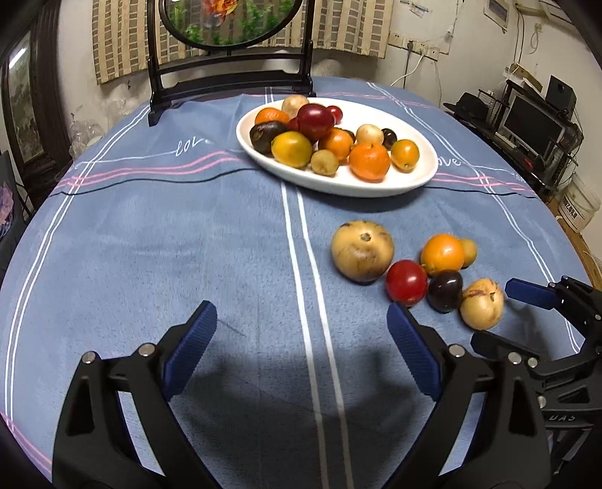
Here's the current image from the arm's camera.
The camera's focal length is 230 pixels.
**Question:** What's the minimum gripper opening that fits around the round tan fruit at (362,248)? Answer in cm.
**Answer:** Somewhere near 4.3 cm.

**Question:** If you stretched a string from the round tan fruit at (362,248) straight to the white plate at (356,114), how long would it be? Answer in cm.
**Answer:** I'd say 29.1 cm.

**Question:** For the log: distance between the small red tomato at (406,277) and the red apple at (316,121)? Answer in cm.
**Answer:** That's roughly 16.5 cm.

